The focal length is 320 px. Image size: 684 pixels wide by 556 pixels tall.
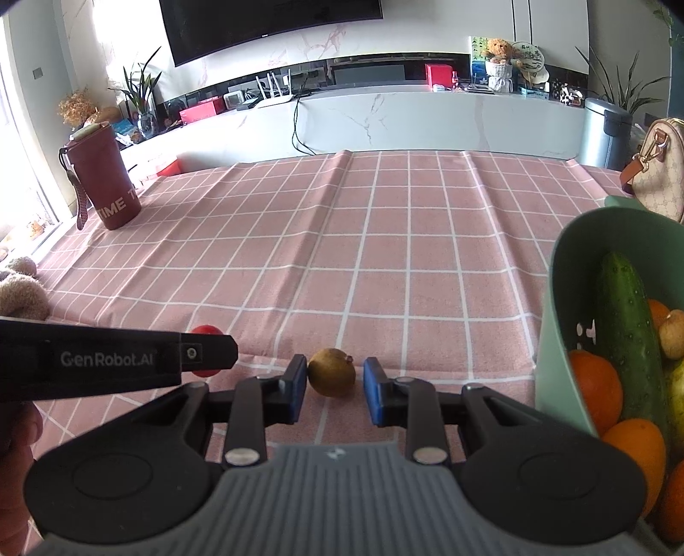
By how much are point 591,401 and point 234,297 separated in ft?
0.76

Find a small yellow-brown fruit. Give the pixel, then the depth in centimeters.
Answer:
(331, 372), 14.0 centimeters

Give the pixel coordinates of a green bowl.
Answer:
[556, 300]

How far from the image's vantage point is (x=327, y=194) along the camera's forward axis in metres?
0.33

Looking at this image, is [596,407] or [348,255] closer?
[596,407]

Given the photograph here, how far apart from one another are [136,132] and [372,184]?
2.02m

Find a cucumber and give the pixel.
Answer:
(626, 334)

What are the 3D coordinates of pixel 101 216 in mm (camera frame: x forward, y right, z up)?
(370, -348, 105)

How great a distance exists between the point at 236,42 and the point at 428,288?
175.6 cm

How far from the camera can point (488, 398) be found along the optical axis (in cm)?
7.6

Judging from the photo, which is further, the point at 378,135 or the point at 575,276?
the point at 378,135

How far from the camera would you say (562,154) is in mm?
1245

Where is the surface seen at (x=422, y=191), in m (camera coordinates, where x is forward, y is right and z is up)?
(0.313, 0.088, 0.100)

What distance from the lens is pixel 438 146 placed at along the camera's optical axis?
1.39m

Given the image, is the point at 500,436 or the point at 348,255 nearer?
the point at 500,436

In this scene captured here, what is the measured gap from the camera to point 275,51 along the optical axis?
4.468 feet

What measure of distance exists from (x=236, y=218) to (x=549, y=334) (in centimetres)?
31.3

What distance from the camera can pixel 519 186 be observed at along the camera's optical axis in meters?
0.30

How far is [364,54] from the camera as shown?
133.9cm

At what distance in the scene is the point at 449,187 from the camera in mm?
314

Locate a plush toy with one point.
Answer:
(22, 291)
